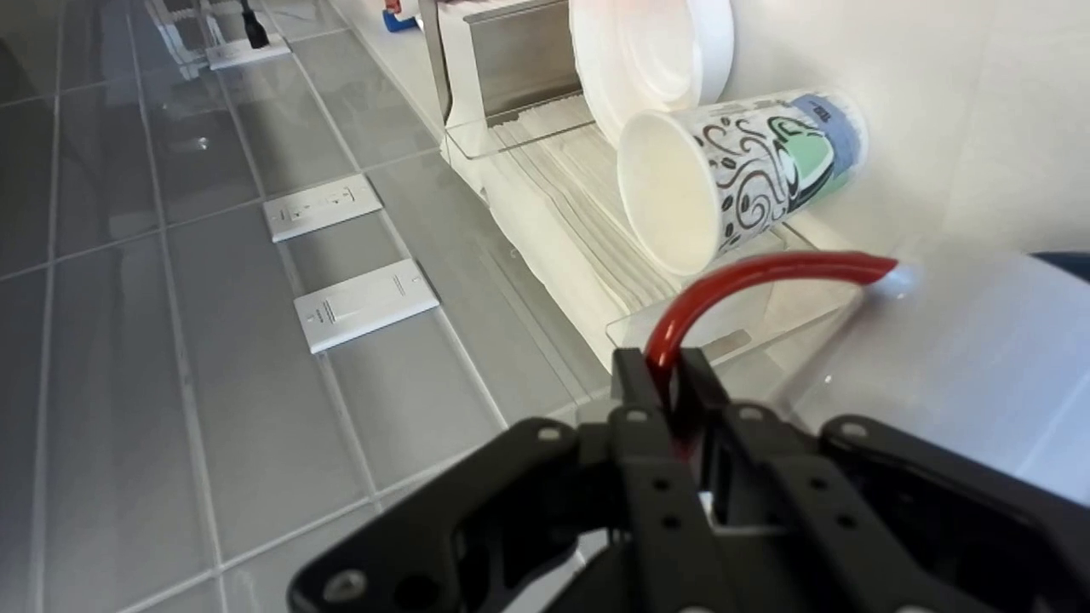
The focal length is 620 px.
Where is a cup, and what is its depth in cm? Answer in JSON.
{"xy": [725, 164], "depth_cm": 29.0}
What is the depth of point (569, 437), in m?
0.120
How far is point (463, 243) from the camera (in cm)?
60.1
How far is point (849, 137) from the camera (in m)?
0.327
